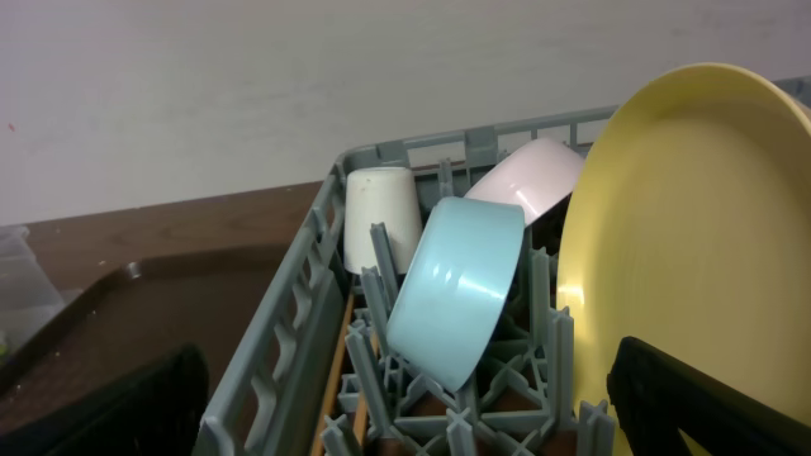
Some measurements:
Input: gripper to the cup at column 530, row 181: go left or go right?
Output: right
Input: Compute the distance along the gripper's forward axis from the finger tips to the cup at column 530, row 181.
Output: 8.0 in
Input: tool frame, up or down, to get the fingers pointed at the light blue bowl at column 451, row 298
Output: down
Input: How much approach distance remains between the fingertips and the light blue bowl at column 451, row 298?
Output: 3.9 in
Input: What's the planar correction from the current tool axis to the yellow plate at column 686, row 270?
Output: 5.2 in right / 1.0 in down
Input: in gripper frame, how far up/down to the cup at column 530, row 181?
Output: 0.8 in down
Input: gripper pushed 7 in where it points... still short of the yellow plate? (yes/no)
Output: no
